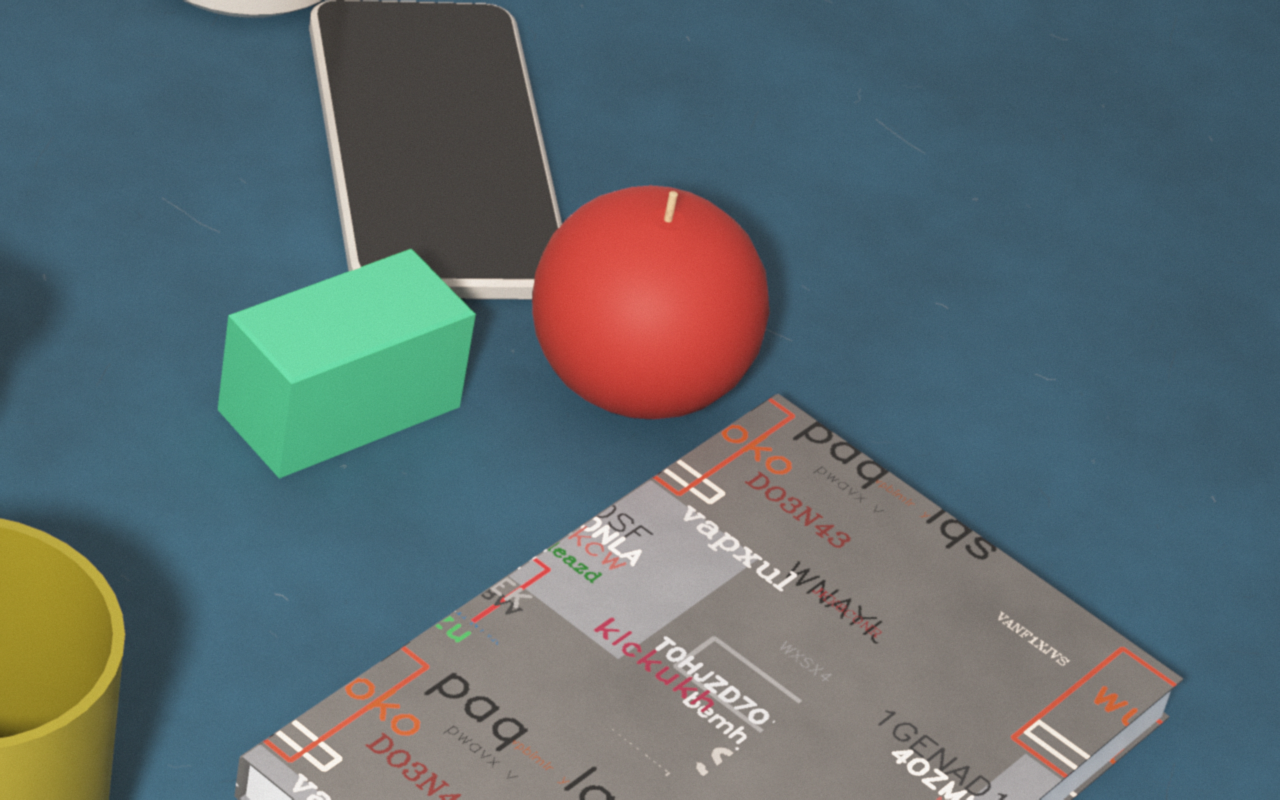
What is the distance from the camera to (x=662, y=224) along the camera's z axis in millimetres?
1179

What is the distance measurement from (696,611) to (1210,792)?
0.159 m

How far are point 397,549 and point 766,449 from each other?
119mm

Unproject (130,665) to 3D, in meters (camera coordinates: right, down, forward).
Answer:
(-0.145, 0.076, 1.104)

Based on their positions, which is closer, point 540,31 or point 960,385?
point 960,385

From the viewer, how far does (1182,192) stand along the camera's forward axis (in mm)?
1344

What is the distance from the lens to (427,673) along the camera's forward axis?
1.096 meters

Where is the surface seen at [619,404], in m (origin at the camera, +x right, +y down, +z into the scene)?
(-0.006, 0.001, 1.188)

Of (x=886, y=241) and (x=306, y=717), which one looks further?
(x=886, y=241)

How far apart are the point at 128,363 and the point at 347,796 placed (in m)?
0.199

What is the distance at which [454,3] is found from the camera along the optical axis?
1344 millimetres

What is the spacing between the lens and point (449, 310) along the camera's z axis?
1175 mm

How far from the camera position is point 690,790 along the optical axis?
1.079 meters

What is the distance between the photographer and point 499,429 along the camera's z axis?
1201mm

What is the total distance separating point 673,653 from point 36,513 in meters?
0.193

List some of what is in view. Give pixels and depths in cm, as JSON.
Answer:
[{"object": "block", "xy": [345, 362], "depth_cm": 115.2}, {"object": "book", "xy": [740, 656], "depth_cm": 112.0}]

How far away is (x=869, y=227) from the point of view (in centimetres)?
130.2

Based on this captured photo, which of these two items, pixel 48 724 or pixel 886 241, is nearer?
pixel 48 724
